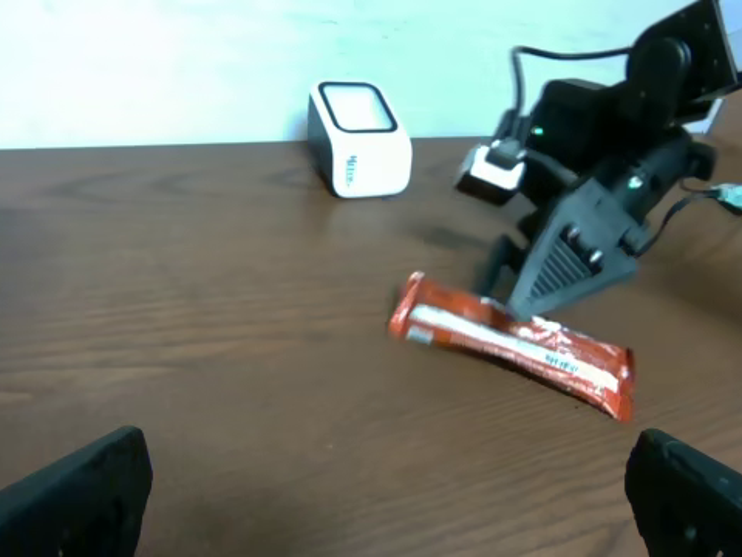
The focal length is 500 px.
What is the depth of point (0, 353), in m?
0.30
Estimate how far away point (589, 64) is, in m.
0.75
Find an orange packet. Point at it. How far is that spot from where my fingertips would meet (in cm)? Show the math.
Where the fingertips would meet: pixel (380, 457), depth ~ 9.5 cm
Orange packet: pixel (445, 317), depth ~ 36.7 cm
Ahead = object depth - fingertip depth = 36.7 - 9.5 = 27.2 cm
Right of the fingertips ~ 4.5 cm
Down from the fingertips ~ -0.6 cm
Total distance = sqrt(ahead**2 + right**2 + down**2) = sqrt(27.2**2 + 4.5**2 + (-0.6)**2) = 27.6 cm
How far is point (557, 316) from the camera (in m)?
0.41
